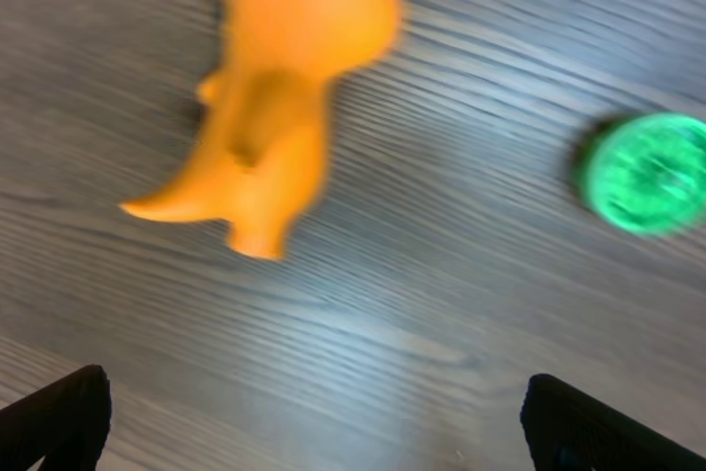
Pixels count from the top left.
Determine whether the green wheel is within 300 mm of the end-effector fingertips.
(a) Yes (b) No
a
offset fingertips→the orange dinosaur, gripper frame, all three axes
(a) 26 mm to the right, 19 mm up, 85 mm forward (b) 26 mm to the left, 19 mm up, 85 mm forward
b
